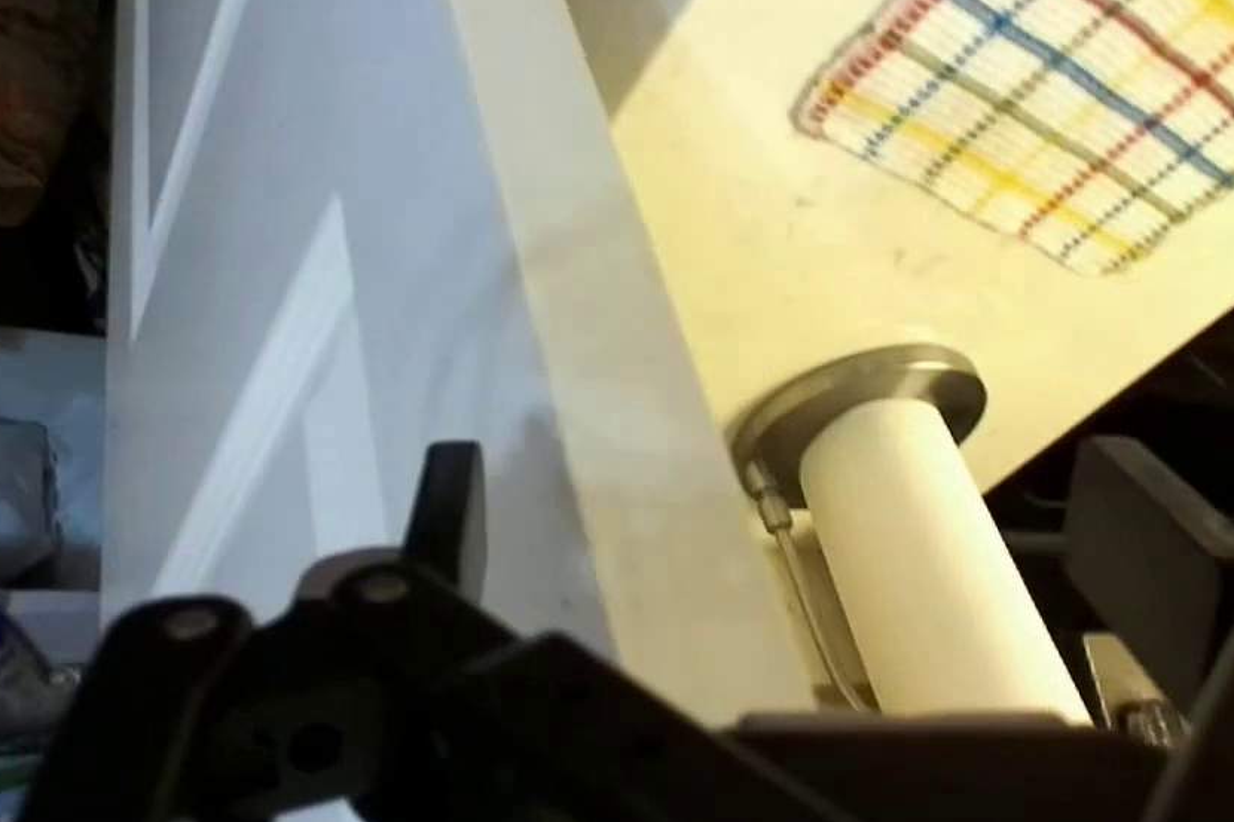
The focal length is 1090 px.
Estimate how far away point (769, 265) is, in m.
0.58
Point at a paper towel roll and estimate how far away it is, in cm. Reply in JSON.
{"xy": [938, 605], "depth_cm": 62.3}
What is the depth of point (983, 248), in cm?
61.4
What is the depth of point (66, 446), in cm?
117.6
